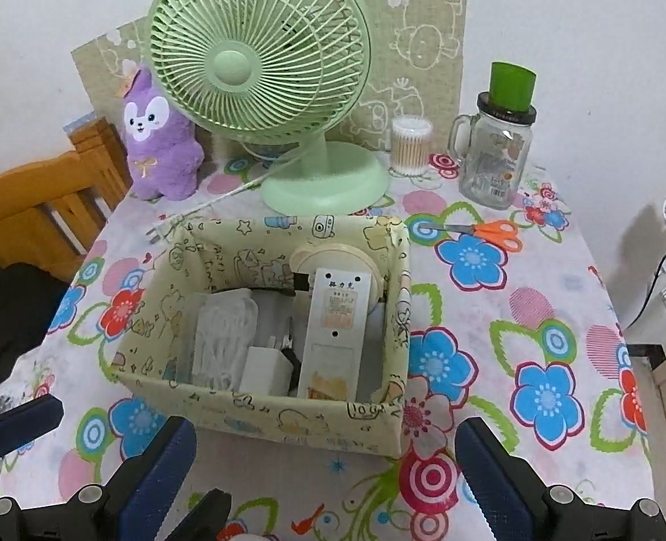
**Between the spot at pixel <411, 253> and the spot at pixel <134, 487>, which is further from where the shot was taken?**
The spot at pixel <411, 253>.

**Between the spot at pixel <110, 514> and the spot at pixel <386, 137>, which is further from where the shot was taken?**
The spot at pixel <386, 137>.

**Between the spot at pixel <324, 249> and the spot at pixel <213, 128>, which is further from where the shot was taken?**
The spot at pixel <213, 128>.

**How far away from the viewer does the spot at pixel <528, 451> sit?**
0.226 m.

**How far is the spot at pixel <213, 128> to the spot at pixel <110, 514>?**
0.358 m.

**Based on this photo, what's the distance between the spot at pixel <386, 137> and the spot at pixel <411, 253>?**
0.241 m.

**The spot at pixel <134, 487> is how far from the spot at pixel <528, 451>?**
0.283 m.

